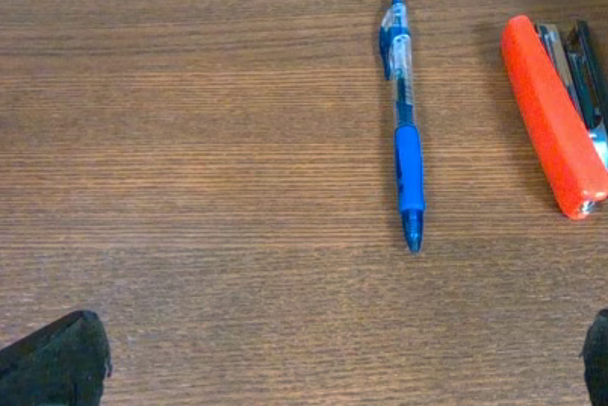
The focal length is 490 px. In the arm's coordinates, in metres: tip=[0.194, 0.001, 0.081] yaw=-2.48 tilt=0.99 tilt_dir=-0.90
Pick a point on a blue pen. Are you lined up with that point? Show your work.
Blue pen: at (392, 37)
Going straight down, the gripper lands at: (350, 388)
Offset right in the image ≈ 0.019 m
Offset up in the image ≈ 0.164 m
Image right, in the arm's axes = (cos(yaw), sin(yaw)) = (cos(-2.48), sin(-2.48)) = (-0.789, -0.614)
Image up, in the arm's axes = (-sin(yaw), cos(yaw)) = (0.614, -0.789)
Move = offset right × image right + offset up × image up = 0.019 × (-0.789, -0.614) + 0.164 × (0.614, -0.789) = (0.086, -0.141) m
New position = tip + move = (0.194, 0.001) + (0.086, -0.141) = (0.280, -0.140) m
Length of the move = √(0.086² + (-0.141)²) = 0.165 m
Lined up (within 0.02 m)? 0.165 ≥ 0.02, so no
